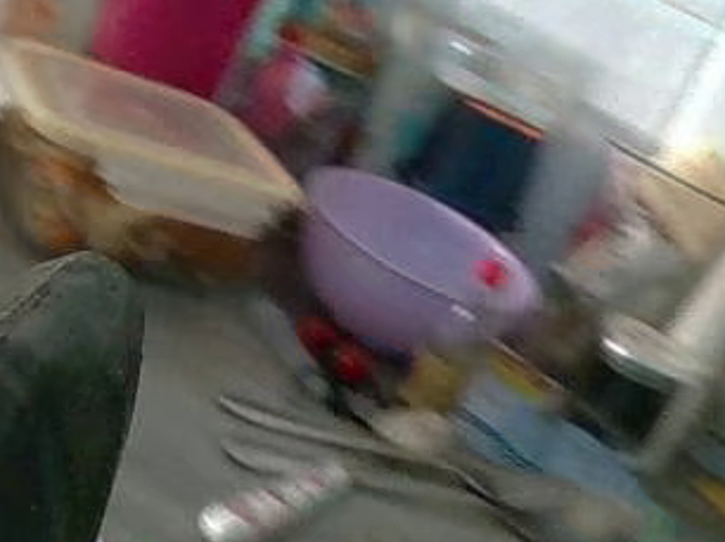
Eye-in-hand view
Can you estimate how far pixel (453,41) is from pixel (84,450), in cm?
60.2 cm
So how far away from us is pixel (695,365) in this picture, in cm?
53.3 cm
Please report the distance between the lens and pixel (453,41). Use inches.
25.7 in
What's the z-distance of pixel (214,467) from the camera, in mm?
350 mm
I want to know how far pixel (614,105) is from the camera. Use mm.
650 mm
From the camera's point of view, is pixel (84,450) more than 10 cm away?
nope
